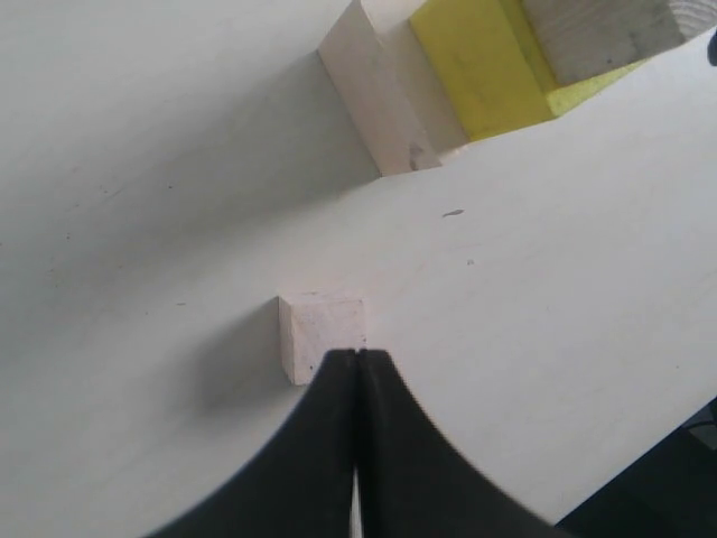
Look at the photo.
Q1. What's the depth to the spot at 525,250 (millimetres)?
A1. 348 millimetres

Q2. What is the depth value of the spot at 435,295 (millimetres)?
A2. 332 millimetres

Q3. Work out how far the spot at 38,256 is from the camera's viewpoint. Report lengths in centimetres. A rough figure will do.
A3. 27 centimetres

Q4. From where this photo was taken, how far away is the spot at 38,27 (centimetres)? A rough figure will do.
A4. 27 centimetres

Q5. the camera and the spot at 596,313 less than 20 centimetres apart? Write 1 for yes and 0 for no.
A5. 0

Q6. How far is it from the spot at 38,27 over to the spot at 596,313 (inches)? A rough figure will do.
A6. 14 inches

